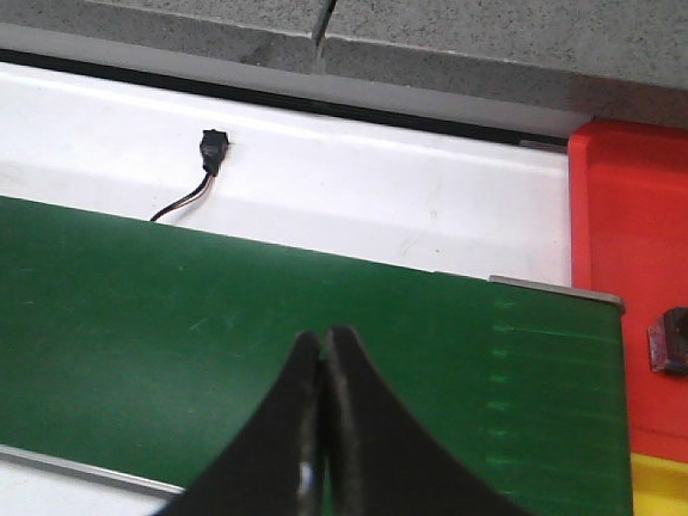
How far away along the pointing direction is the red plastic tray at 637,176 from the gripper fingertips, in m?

Around 0.365m to go.

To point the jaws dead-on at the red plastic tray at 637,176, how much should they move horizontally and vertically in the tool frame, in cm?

The gripper should go 25.2cm to the right and 6.7cm down.

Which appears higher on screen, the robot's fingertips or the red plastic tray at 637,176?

In the frame, the red plastic tray at 637,176 appears higher than the robot's fingertips.

